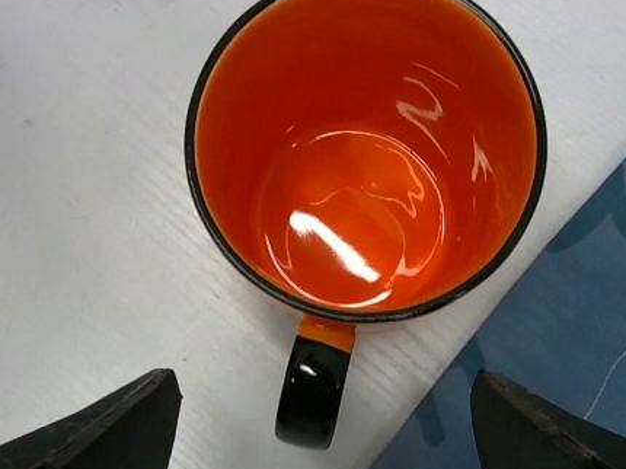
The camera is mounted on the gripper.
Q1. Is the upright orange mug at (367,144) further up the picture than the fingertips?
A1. yes

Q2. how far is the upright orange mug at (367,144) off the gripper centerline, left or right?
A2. right by 1.6 centimeters

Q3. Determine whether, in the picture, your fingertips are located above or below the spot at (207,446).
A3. above

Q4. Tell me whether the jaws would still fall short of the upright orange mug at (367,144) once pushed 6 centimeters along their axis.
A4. yes

